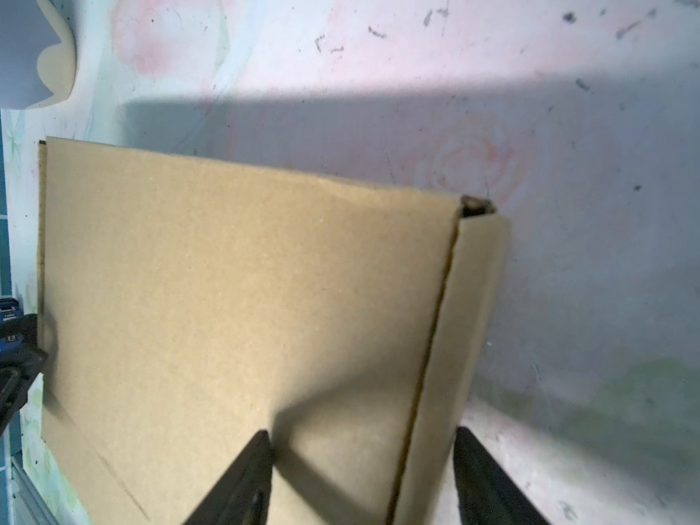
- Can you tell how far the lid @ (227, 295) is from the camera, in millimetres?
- I'd say 111 millimetres.
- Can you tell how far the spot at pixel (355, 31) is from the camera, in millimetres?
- I'd say 135 millimetres.
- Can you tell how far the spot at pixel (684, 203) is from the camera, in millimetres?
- I'd say 81 millimetres.
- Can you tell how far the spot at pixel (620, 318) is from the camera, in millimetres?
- I'd say 88 millimetres.
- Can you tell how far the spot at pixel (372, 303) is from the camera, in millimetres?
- I'd say 84 millimetres.
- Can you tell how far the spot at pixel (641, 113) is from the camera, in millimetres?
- I'd say 85 millimetres.
